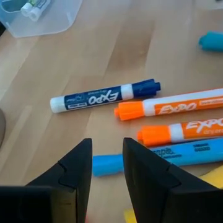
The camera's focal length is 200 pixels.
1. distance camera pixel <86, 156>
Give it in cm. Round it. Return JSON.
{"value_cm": 8}
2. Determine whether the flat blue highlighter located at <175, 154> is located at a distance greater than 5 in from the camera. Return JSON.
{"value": true}
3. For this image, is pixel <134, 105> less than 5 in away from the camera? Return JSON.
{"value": false}
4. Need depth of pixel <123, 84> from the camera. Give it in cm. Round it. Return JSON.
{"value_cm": 24}
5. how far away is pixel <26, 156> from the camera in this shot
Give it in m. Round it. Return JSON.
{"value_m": 0.21}
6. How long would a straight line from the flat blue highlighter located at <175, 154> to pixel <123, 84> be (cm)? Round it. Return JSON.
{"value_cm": 10}
